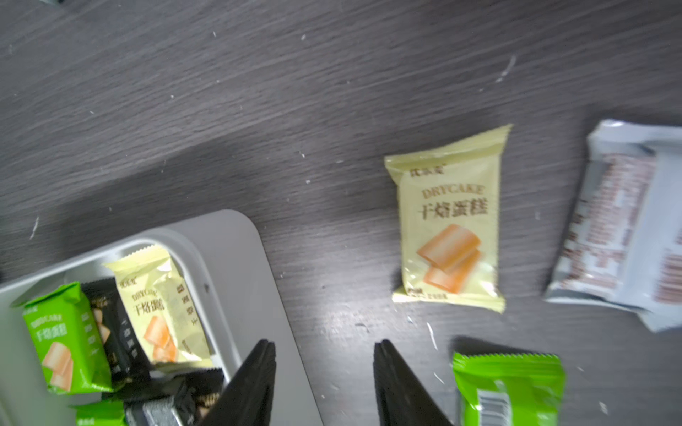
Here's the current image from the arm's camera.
- Should the camera swing right or left to bring the green packet @ x=510, y=386 toward the centre of the view?
- right
- If the gripper must move toward the green packet @ x=510, y=386, should it shift right or left in this view?
- right
- If the arm adds an item to the left end of the row formed by the white packet @ x=614, y=272 and the pale yellow packet @ x=446, y=179, which one does it go next to, the white packet @ x=614, y=272 or the pale yellow packet @ x=446, y=179?
- the pale yellow packet
